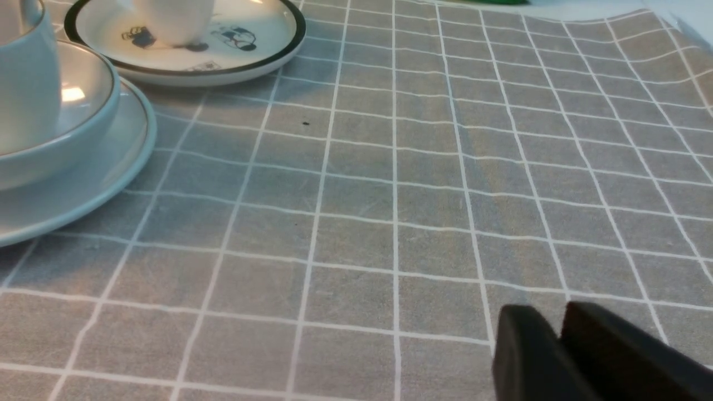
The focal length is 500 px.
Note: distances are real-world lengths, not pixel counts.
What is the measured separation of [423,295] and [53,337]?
0.18 m

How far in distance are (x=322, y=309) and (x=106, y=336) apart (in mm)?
100

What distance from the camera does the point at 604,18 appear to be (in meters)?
0.59

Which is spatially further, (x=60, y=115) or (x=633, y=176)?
(x=633, y=176)

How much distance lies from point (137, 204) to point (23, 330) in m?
0.09

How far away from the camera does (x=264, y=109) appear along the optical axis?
381 mm

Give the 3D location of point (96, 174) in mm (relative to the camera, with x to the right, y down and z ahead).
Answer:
(-151, -20, 285)

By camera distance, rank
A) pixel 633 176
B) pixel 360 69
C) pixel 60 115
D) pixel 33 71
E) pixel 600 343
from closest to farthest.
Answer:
pixel 600 343 → pixel 33 71 → pixel 60 115 → pixel 633 176 → pixel 360 69

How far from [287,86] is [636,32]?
391 millimetres

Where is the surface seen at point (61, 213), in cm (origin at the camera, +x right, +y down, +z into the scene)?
(-15.7, 0.2, 26.1)

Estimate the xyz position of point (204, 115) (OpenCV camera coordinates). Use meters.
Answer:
(-0.117, -0.068, 0.366)

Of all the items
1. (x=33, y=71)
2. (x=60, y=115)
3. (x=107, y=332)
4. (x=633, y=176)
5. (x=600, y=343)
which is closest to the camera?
(x=600, y=343)

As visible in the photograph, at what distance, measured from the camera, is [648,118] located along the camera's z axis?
1.439ft

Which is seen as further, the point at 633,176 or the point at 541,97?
the point at 541,97

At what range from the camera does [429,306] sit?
0.27 metres

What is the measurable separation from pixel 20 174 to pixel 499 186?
28.0 cm

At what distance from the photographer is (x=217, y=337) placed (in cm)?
24.0

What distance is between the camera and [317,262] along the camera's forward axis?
280mm

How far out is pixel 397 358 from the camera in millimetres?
243

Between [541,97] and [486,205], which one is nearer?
[486,205]

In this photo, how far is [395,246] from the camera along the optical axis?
296 millimetres

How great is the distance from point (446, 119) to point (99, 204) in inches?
9.98

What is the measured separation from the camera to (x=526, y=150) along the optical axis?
1.255ft
